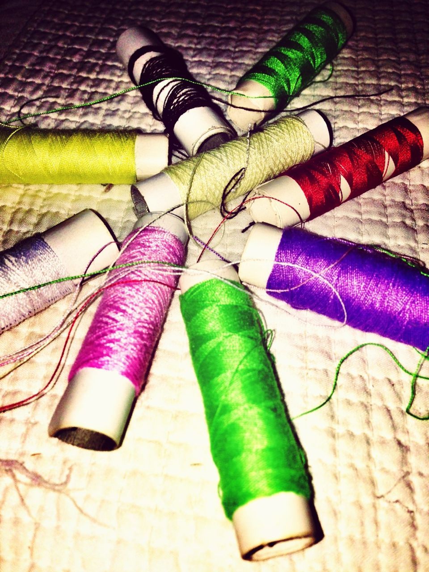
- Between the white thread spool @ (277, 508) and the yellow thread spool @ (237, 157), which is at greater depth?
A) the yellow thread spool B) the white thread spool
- A
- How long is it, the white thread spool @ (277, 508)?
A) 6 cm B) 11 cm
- A
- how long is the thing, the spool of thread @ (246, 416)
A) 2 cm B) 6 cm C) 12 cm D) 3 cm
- B
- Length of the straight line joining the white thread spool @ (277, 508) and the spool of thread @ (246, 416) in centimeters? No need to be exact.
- 2 cm.
